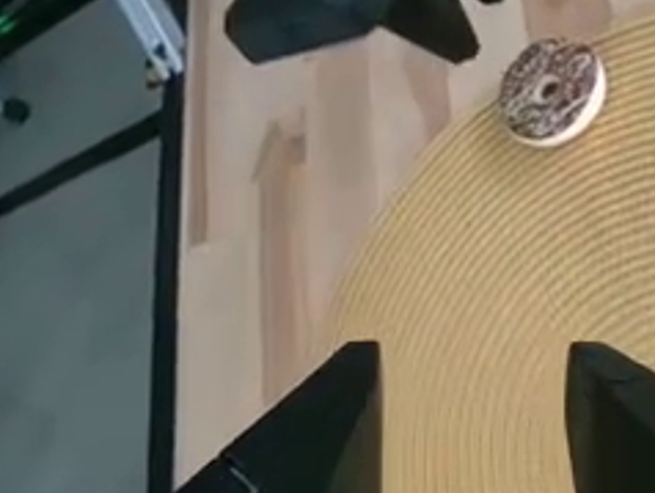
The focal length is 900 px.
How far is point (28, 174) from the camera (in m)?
2.27
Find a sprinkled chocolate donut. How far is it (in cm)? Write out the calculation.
Pixel: (554, 81)
Edge pixels: (551, 39), (551, 144)
Apparent size = 144 - 39 = 105 px
True size ≈ 4.7 cm
Distance from the camera = focal length * true size / apparent size = 900 * 4.7 / 105 = 40.3 cm
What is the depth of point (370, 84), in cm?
47.2
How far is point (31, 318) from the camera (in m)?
2.07
